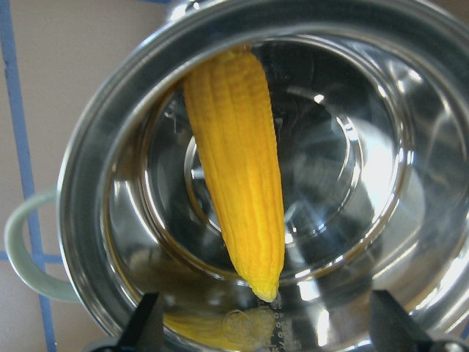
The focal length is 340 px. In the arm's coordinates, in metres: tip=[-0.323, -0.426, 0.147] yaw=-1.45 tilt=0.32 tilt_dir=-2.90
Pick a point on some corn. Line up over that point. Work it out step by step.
Corn: pixel (227, 98)
Spot straight below the gripper: (251, 226)
Offset right in the image ≈ -0.014 m
Offset up in the image ≈ 0.082 m
Image right, in the arm's axes = (cos(yaw), sin(yaw)) = (cos(-1.45), sin(-1.45)) = (0.121, -0.993)
Image up, in the arm's axes = (-sin(yaw), cos(yaw)) = (0.993, 0.121)
Move = offset right · image right + offset up · image up = -0.014 · (0.121, -0.993) + 0.082 · (0.993, 0.121) = (0.080, 0.024) m
Goal = tip + move = (-0.323, -0.426) + (0.080, 0.024) = (-0.243, -0.402) m
Distance to move = √(0.080² + 0.024²) = 0.084 m
Already lined up (within 0.02 m)? 0.084 ≥ 0.02, so no
